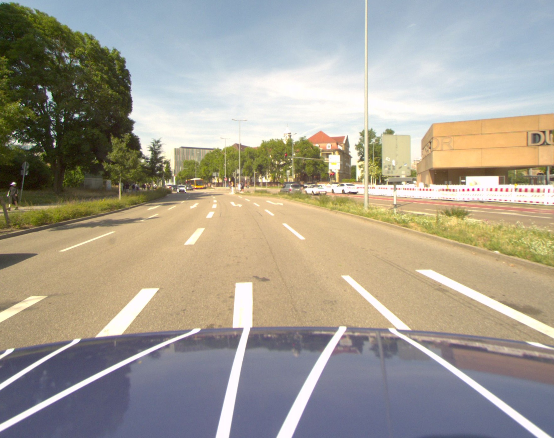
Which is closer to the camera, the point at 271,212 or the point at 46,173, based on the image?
the point at 271,212

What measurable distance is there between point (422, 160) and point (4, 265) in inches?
1810

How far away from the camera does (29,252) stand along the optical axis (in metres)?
6.99

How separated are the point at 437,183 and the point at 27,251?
37409 millimetres

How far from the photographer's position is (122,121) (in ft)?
87.5

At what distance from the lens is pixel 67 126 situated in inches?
976

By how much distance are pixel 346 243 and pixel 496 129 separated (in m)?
30.0

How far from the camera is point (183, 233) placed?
31.9 ft

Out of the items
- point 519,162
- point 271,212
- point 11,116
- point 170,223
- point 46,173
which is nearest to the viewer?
point 11,116

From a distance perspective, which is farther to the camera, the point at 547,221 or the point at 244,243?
the point at 547,221

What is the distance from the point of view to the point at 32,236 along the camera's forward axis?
9.26 metres

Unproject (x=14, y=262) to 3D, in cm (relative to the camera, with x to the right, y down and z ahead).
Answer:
(-605, 101, 603)

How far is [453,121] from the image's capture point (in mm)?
30031

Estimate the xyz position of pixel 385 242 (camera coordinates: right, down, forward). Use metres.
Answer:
(2.77, 0.58, 7.94)

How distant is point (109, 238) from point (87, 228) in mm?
2963

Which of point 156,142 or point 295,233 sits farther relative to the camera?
point 156,142

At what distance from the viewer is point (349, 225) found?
10.9 meters

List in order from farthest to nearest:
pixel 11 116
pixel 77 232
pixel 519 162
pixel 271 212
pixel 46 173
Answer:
1. pixel 46 173
2. pixel 519 162
3. pixel 271 212
4. pixel 77 232
5. pixel 11 116

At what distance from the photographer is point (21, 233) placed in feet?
30.3

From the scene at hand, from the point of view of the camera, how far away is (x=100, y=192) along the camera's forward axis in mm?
33381

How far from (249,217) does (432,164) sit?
26.9 metres

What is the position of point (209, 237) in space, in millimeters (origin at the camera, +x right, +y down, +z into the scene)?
(-2220, 555, 8946)

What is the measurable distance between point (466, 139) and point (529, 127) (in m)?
4.77
